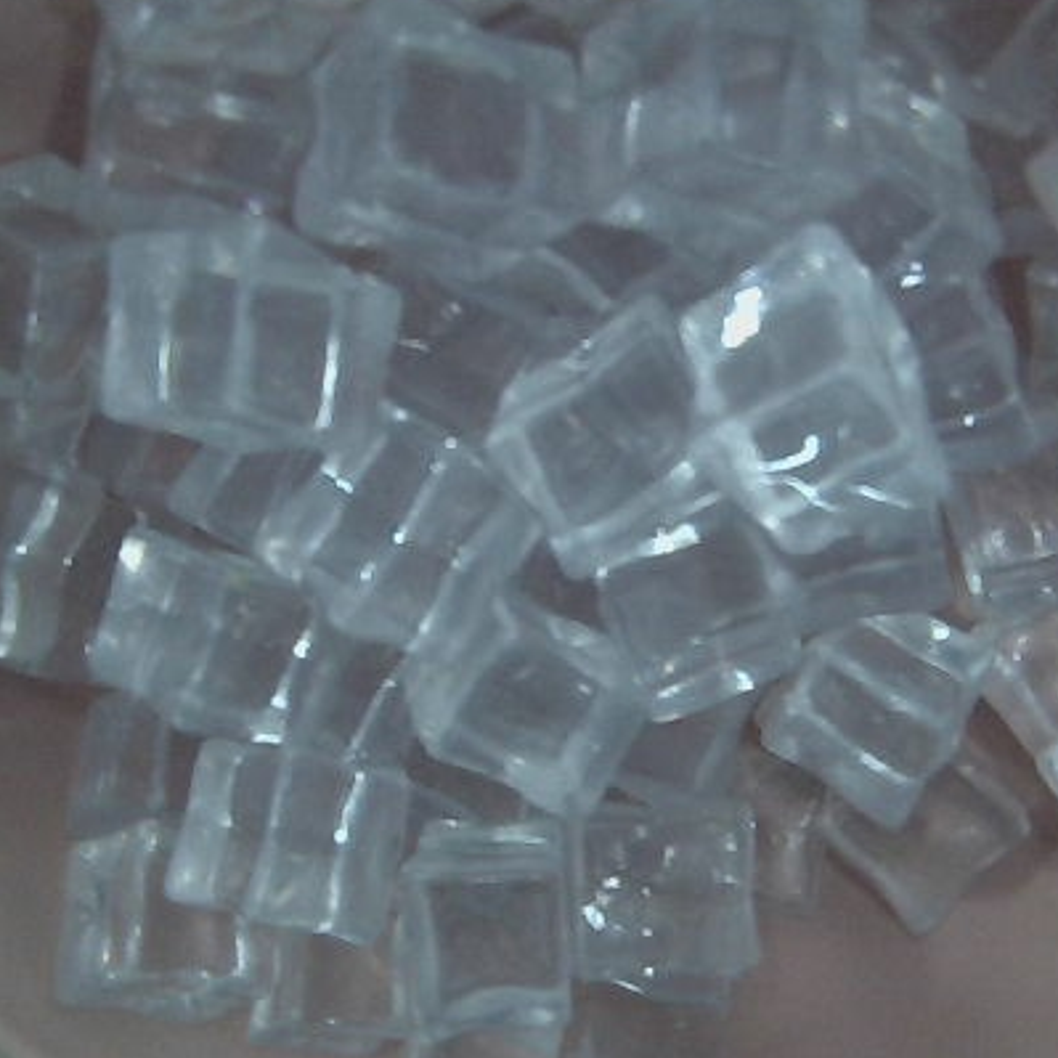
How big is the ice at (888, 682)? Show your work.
Physical size ≈ 2.7 cm
Edges: (822, 779), (932, 619)
Apparent size = √((932 - 822)² + (779 - 619)²) = 194 px
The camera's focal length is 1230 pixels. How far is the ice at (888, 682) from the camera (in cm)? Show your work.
Distance from the camera = focal length · physical size / apparent size = 1230 · 2.7 / 194 = 17.1 cm
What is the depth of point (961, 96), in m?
0.13
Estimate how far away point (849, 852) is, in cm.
18.5
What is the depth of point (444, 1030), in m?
0.17
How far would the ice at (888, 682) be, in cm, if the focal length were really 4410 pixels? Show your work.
Distance from the camera = focal length · physical size / apparent size = 4410 · 2.7 / 194 = 61.4 cm
